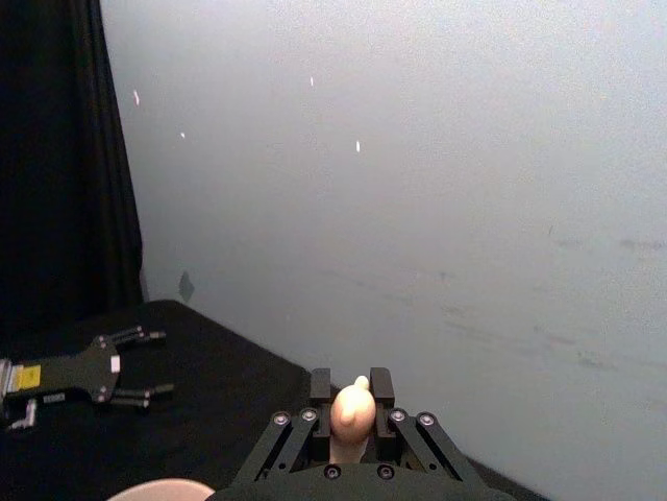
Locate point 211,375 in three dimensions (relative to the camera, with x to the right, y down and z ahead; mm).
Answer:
(-191, 198, 651)

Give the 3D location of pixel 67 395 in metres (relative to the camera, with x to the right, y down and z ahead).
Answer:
(-0.265, 0.145, 0.407)

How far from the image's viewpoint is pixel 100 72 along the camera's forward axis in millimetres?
921

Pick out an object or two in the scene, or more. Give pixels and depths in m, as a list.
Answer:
- knob (353, 416): 0.139 m

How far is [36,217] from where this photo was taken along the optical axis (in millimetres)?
891

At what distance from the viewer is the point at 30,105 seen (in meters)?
0.851

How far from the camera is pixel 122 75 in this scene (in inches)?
35.89

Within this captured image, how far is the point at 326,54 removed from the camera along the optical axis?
20.49 inches

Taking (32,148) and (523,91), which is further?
(32,148)

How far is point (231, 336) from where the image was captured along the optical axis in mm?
777

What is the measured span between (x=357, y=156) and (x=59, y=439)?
51.5cm

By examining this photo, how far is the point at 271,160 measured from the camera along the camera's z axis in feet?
2.077

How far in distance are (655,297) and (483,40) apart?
0.278 meters

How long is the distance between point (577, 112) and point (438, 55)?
15.0 cm

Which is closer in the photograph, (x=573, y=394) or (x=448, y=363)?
(x=573, y=394)

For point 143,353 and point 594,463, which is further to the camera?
point 143,353

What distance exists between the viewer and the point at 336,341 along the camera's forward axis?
0.615m

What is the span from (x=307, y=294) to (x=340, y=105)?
0.926 feet
